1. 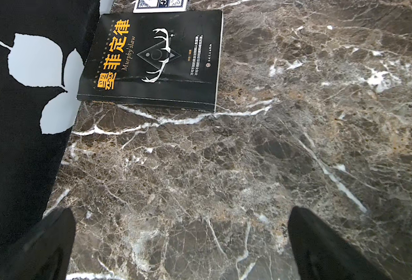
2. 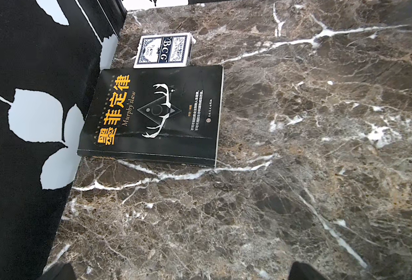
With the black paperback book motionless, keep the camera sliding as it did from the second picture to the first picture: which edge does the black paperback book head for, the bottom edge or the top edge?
the top edge
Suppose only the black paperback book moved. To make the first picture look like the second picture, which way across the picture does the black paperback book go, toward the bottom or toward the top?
toward the bottom
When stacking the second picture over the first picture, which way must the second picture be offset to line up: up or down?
up
